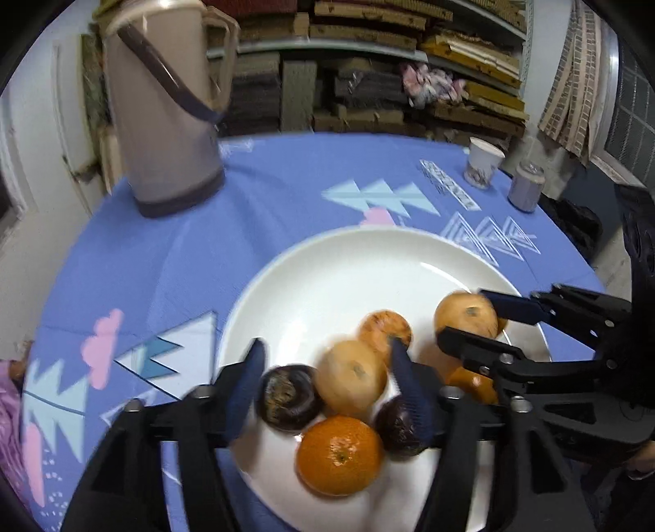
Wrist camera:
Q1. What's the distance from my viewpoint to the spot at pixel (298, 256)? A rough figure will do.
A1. 20 cm

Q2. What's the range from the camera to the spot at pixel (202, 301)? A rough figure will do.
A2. 21 cm

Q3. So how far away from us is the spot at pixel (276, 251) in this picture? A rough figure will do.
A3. 25 cm

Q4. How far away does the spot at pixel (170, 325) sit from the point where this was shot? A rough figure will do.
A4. 19 cm

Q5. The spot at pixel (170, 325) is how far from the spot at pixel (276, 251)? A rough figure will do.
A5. 13 cm

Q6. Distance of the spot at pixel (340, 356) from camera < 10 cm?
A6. nope

